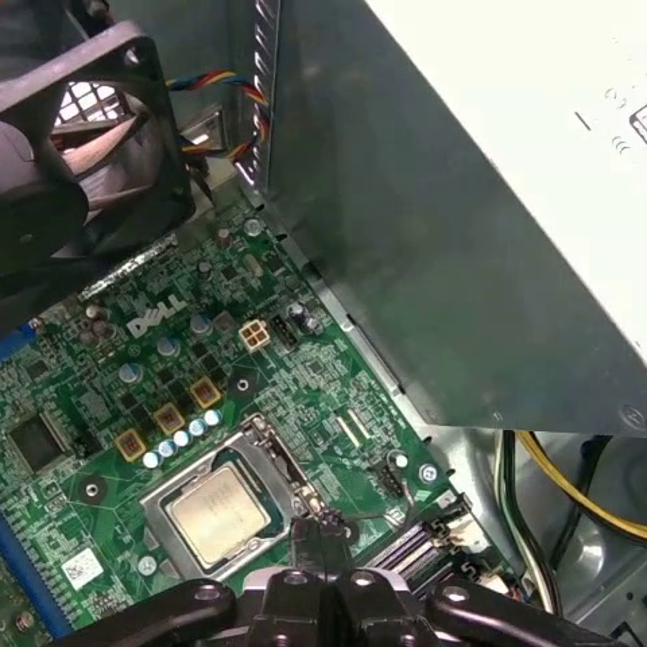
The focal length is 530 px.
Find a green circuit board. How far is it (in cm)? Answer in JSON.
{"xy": [105, 367], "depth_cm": 22.8}
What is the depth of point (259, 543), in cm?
21.6
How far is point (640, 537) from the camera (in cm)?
18.4
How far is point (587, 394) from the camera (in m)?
0.118
